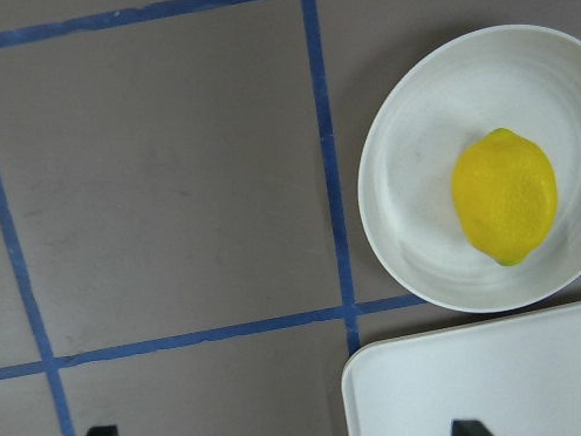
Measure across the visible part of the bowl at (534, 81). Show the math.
True span: about 20.1 cm
Edges: (486, 28), (486, 312)
Apparent span = 312 - 28 = 284 px
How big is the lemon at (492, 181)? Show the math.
True span: about 7.7 cm
Edges: (463, 152), (546, 236)
Apparent span = sqrt((546 - 463)^2 + (236 - 152)^2) = 118 px
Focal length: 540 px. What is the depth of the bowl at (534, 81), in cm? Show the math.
Depth = focal length * true span / apparent span = 540 * 20.1 / 284 = 38.2 cm
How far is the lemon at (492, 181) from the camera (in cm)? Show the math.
Depth = focal length * true span / apparent span = 540 * 7.7 / 118 = 35.2 cm
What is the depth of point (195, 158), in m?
0.391
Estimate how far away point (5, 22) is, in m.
0.362
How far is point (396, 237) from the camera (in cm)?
40.6
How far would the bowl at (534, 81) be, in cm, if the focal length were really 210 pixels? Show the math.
Depth = focal length * true span / apparent span = 210 * 20.1 / 284 = 14.9 cm
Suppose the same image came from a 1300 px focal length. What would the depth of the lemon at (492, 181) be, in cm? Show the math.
Depth = focal length * true span / apparent span = 1300 * 7.7 / 118 = 84.8 cm
